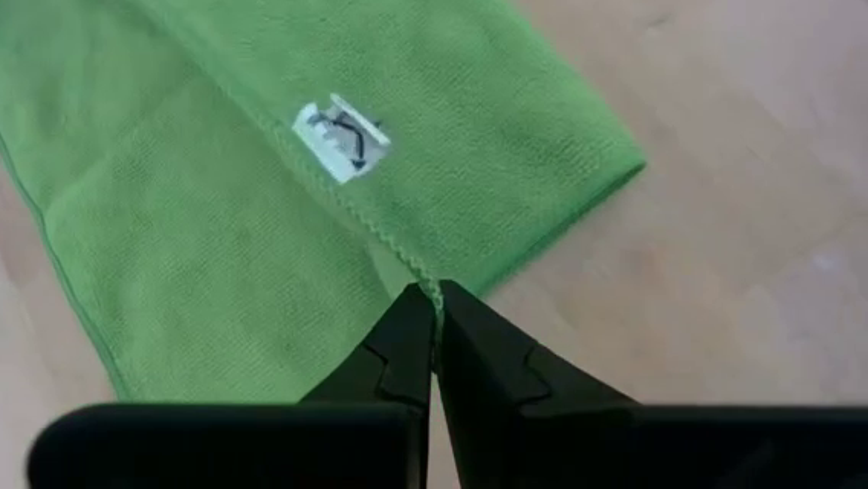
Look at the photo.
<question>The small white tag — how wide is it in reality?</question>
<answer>2.3 centimeters</answer>
